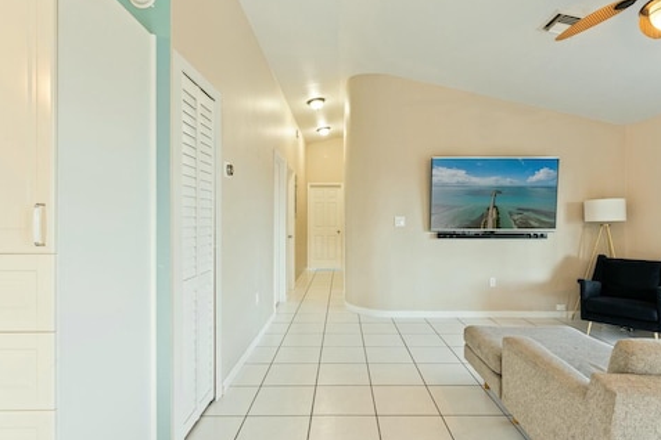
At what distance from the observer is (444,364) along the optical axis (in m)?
3.18

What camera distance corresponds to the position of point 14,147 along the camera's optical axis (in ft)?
4.49

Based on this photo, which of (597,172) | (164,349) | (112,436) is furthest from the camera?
(597,172)

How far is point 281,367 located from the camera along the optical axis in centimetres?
324

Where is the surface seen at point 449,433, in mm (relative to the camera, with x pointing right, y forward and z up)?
(704, 2113, -1254)

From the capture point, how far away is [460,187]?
4647 millimetres

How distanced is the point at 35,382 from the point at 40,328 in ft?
0.59

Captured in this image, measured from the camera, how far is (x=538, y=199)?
4546mm

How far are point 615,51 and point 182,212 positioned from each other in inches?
144

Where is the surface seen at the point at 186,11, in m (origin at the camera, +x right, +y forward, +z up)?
(-0.77, 2.20, 1.13)

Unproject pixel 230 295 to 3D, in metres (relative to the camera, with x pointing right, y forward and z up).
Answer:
(-0.75, 3.00, -0.59)

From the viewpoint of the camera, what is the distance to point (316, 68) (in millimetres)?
4893

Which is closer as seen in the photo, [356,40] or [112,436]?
[112,436]

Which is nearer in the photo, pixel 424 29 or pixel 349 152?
pixel 424 29

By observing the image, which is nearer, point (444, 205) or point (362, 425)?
point (362, 425)

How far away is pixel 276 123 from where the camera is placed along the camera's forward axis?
5.12m

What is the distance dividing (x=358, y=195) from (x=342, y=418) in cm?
319

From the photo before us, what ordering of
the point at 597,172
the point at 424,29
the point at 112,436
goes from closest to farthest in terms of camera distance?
the point at 112,436, the point at 424,29, the point at 597,172

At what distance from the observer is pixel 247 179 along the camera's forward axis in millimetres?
3534

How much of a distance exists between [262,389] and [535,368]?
1919 millimetres

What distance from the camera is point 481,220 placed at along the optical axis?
182 inches

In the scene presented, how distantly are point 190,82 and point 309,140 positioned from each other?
266 inches

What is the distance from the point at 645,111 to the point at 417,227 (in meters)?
2.88
